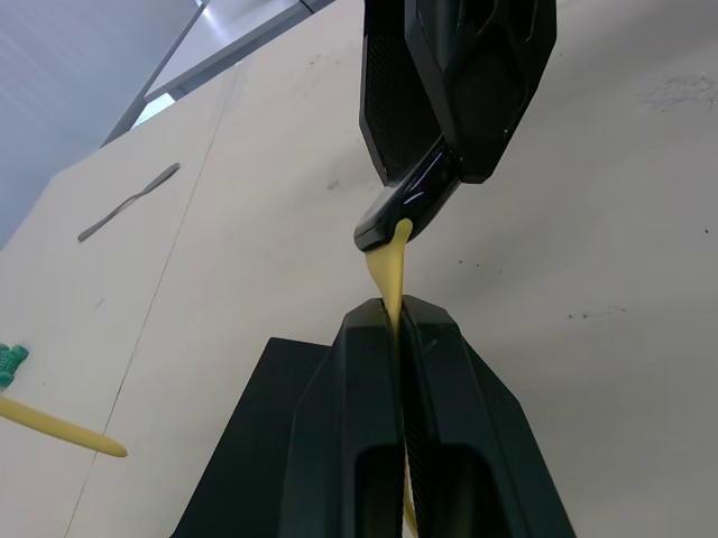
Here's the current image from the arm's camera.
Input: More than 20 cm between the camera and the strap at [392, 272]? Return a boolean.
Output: false
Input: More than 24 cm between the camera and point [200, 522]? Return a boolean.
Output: false
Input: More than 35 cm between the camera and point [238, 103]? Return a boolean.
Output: true
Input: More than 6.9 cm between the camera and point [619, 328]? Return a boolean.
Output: true
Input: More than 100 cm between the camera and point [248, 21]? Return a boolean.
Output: false
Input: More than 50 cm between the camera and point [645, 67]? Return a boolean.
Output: false
